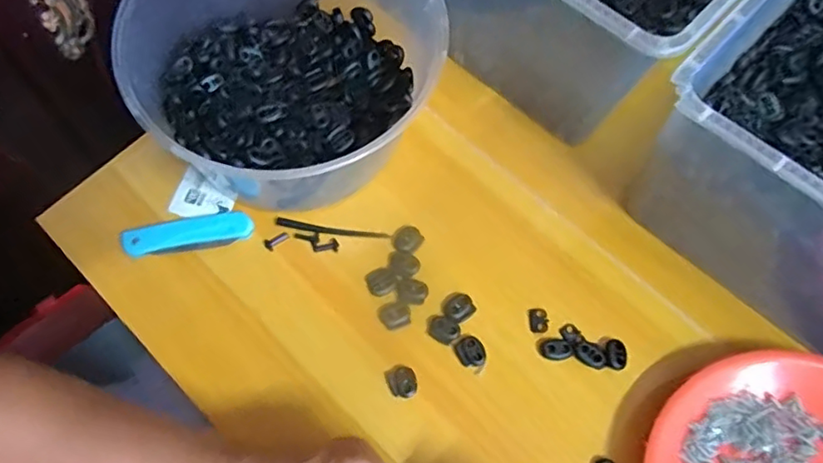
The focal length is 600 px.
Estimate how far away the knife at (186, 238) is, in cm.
46.3
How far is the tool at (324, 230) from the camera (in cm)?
46.4
